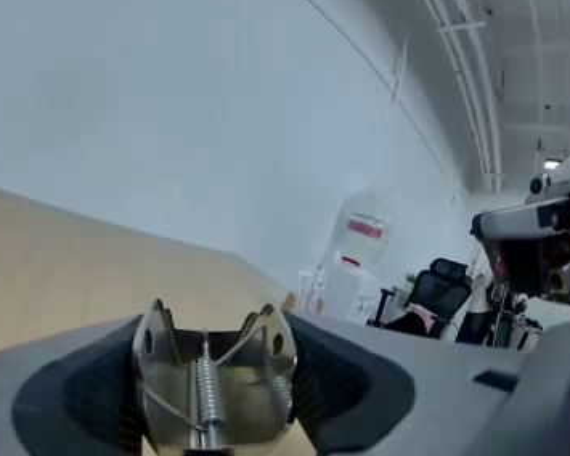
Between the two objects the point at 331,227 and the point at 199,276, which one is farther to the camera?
the point at 331,227

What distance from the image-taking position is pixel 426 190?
2.59 metres

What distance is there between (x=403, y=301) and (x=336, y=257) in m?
1.33

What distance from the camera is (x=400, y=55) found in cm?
176.9

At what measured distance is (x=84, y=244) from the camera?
434mm

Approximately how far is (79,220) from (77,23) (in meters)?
0.67

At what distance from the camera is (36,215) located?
1.351 feet

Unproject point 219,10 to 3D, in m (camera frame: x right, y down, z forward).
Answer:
(-0.208, -0.879, 0.729)

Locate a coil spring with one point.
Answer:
(211, 392)

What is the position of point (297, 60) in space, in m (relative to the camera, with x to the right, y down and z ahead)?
(0.106, -0.814, 1.055)

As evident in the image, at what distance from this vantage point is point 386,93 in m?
1.67

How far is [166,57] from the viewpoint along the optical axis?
2.139 feet

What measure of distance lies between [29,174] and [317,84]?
1.34 metres

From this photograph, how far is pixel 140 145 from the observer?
0.68 meters

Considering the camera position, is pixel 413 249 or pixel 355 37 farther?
pixel 413 249

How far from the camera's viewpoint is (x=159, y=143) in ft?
2.39

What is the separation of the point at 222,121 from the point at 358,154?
3.255ft

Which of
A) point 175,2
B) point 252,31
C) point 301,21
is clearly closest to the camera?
point 175,2
